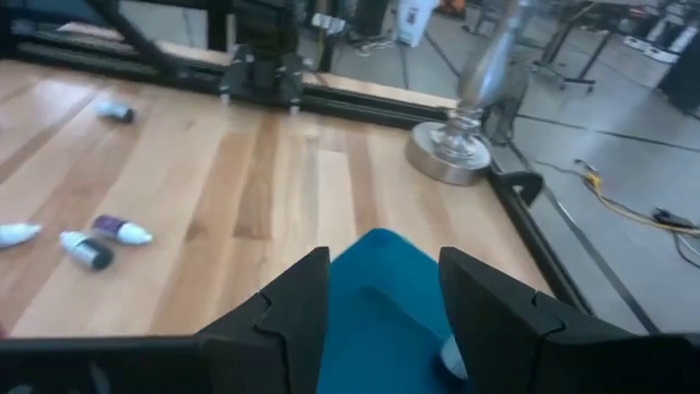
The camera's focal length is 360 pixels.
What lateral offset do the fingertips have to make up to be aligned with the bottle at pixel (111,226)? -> Estimate: 8.8 inches to the left.
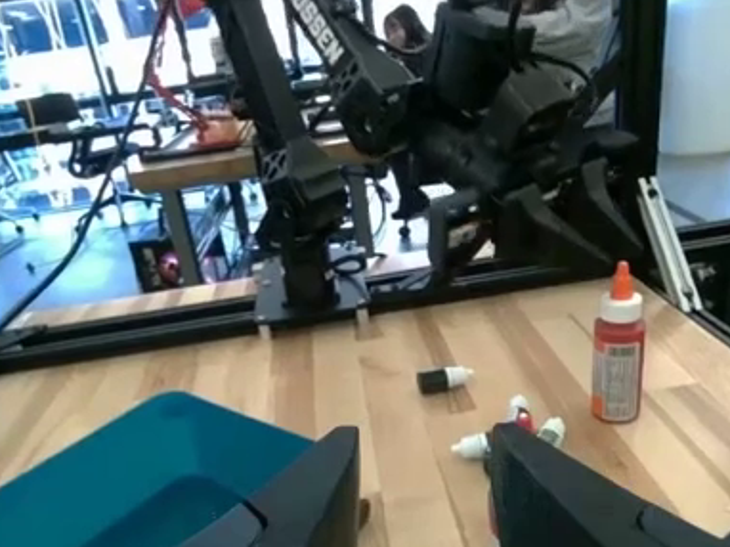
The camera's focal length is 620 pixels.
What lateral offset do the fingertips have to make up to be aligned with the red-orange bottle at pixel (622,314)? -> Estimate: 6.3 inches to the right.
